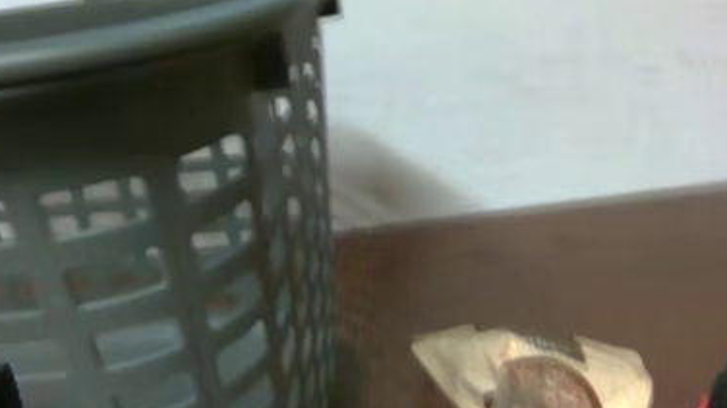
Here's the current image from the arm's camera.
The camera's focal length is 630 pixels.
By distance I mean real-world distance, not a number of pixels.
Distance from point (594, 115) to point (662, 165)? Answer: 3.7 inches
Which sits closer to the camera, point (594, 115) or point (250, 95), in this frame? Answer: point (250, 95)
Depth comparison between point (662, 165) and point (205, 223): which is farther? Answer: point (662, 165)
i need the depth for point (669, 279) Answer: 19.8 inches
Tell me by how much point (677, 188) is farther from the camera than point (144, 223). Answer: 18.7 inches
